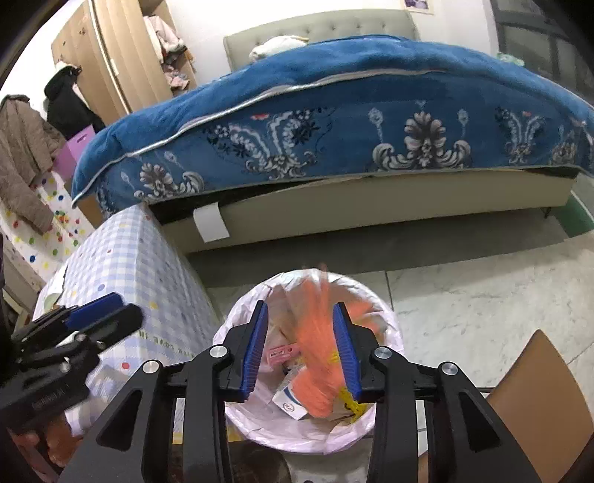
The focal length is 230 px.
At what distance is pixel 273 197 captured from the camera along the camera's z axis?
1.715 ft

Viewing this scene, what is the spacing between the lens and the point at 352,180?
0.482 meters

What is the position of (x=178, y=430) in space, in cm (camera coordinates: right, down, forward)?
(-11.9, 17.3, 14.9)

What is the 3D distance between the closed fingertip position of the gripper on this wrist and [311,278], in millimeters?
222

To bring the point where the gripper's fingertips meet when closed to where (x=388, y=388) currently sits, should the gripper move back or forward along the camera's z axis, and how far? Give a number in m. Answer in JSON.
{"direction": "back", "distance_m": 0.074}

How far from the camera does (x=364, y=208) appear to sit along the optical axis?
0.541m

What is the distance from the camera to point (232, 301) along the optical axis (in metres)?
0.700

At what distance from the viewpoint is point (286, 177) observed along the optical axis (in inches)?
17.95

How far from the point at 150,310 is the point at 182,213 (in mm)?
364

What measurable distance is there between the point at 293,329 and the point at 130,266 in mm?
312

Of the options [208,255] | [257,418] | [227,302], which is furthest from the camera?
[208,255]

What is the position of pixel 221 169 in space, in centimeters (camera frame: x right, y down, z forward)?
(-16.4, -17.3, 43.5)

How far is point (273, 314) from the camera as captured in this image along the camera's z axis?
376 millimetres

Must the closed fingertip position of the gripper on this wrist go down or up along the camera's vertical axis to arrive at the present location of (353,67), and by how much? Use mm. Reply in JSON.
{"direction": "up", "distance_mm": 334}

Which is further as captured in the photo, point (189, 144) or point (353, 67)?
point (189, 144)

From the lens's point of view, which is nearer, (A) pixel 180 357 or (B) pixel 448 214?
(A) pixel 180 357

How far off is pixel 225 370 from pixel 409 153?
0.463 metres

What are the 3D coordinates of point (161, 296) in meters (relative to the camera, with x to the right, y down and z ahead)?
(-0.227, 0.072, 0.322)

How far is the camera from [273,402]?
0.352 meters

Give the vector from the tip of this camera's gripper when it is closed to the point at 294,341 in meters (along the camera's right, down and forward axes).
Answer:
(-0.013, 0.136, 0.293)

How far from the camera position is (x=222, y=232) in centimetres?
57.7

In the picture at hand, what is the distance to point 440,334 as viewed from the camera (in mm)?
477

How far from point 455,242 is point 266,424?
0.736 metres

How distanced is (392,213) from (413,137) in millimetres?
226

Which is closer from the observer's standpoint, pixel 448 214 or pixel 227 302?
pixel 448 214

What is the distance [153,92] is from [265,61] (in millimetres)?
1666

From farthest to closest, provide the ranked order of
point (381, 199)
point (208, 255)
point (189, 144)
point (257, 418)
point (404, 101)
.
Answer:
point (208, 255), point (381, 199), point (189, 144), point (404, 101), point (257, 418)
